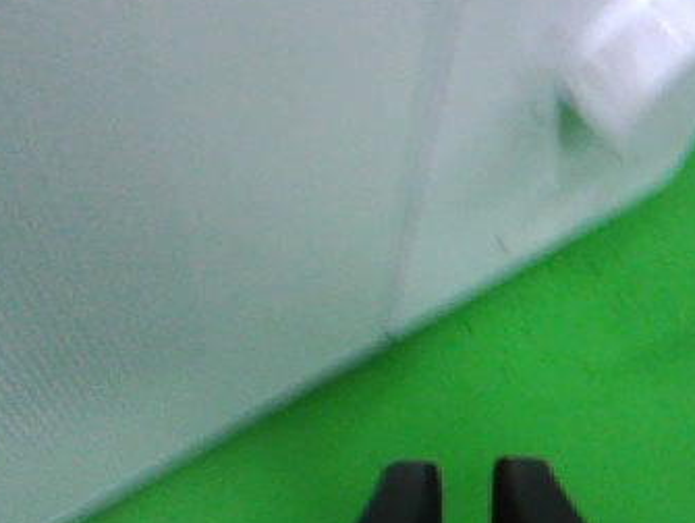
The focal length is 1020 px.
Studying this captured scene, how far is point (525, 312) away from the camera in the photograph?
11.40 inches

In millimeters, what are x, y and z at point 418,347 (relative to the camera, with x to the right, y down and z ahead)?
(20, 24, 286)

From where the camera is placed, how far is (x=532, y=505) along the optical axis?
0.103 m

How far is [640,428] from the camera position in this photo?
271mm

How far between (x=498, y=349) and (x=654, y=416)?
0.046 metres

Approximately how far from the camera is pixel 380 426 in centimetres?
27.6

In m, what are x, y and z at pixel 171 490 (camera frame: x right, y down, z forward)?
(-0.045, 0.059, 0.273)

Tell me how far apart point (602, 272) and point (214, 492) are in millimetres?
124

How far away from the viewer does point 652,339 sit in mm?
283

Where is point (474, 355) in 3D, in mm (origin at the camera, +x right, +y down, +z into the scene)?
(35, 26, 284)

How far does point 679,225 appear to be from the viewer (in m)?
0.301

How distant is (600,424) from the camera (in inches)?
10.68

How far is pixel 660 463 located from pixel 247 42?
0.611ft

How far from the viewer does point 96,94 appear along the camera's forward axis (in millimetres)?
122

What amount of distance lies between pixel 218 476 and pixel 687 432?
4.96 inches

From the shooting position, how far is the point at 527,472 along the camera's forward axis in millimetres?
113

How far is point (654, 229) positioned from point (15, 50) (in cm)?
22.7
